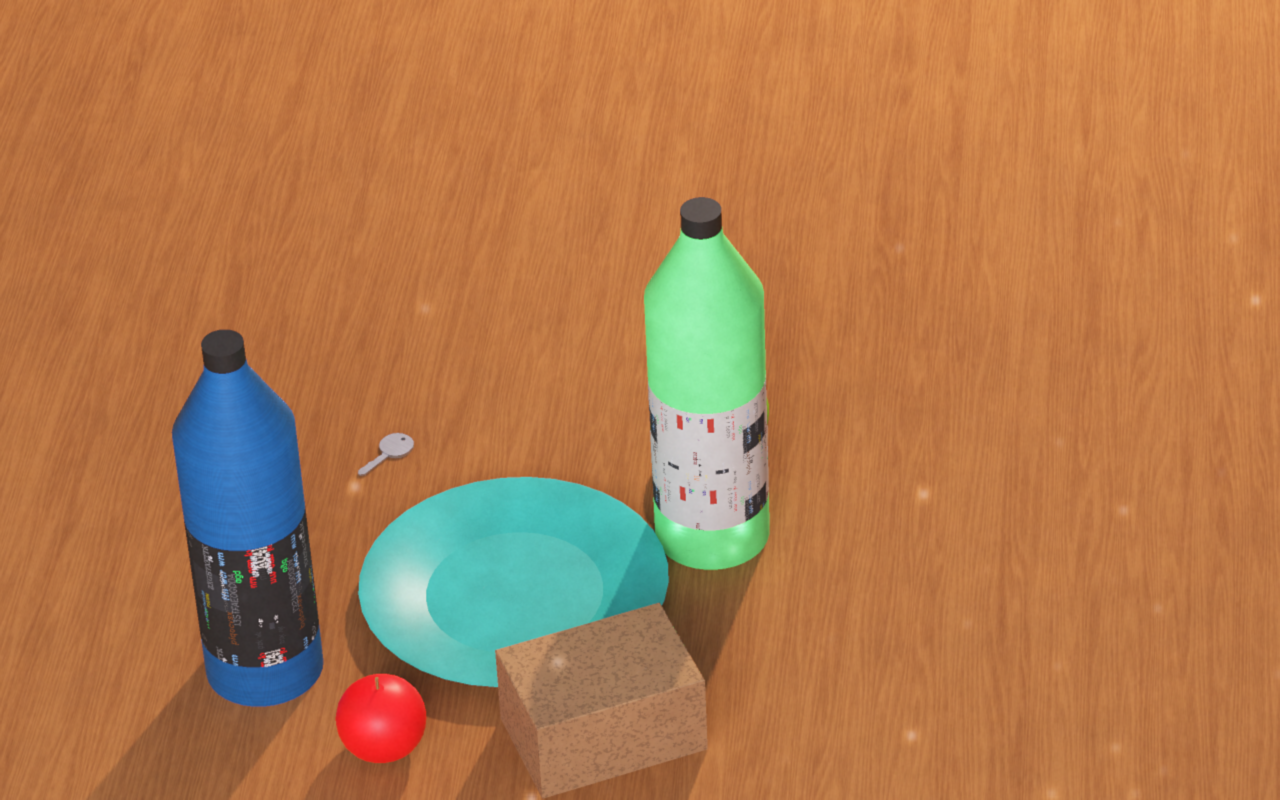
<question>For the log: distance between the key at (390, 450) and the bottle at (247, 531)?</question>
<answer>Approx. 0.34 m</answer>
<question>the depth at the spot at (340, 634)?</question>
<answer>Approx. 3.17 m</answer>
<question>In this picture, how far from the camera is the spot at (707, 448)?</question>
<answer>Approx. 3.14 m</answer>
